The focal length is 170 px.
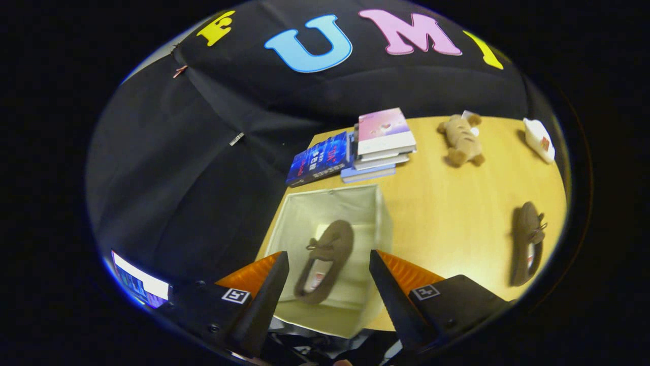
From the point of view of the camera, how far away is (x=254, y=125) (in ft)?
2.592

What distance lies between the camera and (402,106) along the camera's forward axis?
57.4cm

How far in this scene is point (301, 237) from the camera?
1.198 feet

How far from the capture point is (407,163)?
1.524 feet

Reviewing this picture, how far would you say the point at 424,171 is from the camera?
16.44 inches

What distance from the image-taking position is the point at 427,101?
0.510 m

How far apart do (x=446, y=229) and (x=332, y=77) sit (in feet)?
2.300

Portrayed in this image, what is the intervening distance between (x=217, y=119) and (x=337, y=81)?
0.706 meters

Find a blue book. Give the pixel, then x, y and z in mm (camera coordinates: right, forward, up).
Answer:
(320, 157), at (-34, 572, 126)

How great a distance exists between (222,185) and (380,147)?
2.510 ft

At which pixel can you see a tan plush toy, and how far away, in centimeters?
(462,140), 33.9 centimeters

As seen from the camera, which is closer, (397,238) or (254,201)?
(397,238)

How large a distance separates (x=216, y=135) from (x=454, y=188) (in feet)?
3.529

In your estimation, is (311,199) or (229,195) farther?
(229,195)

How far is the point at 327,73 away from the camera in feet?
1.677

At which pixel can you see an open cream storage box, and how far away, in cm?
(299,213), 36.7 cm

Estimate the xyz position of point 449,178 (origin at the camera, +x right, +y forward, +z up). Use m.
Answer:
(0.320, 0.364, 0.033)

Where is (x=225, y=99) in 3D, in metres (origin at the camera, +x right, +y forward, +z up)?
(-0.562, 0.642, 0.553)

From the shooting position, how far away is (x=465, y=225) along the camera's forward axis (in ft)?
0.895

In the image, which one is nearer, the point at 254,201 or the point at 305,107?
the point at 305,107
